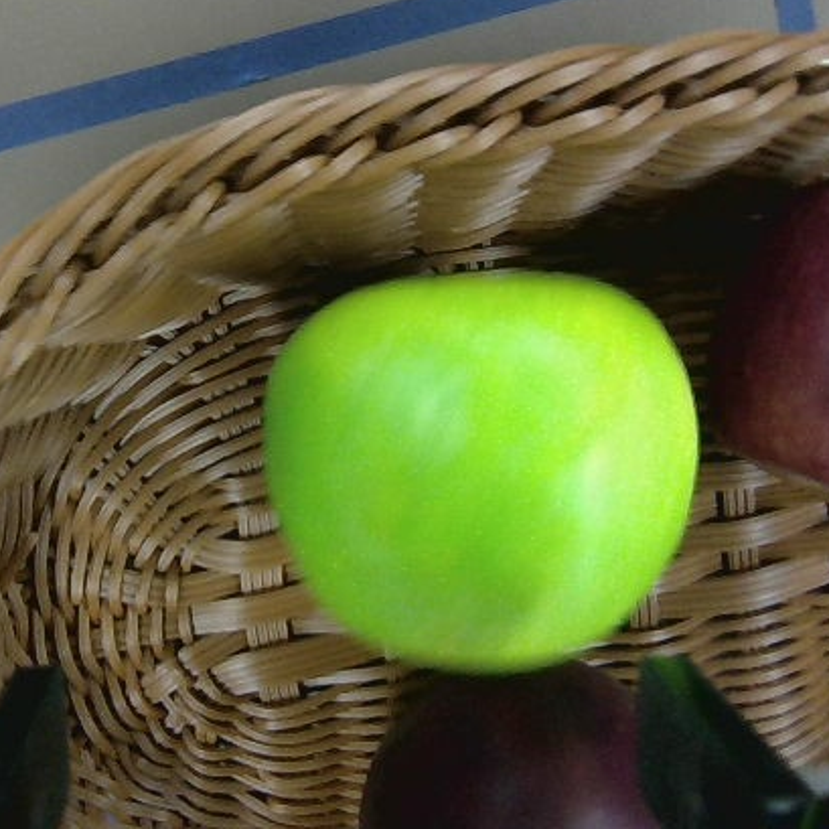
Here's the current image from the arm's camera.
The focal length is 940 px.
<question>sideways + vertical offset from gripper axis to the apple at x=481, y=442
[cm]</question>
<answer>Right by 2.6 centimeters, up by 3.8 centimeters.</answer>
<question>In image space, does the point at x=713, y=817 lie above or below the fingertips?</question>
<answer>Below.</answer>
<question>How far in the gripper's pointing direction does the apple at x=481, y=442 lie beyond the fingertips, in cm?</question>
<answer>1.6 centimeters.</answer>
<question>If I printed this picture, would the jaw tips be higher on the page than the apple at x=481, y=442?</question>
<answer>No.</answer>
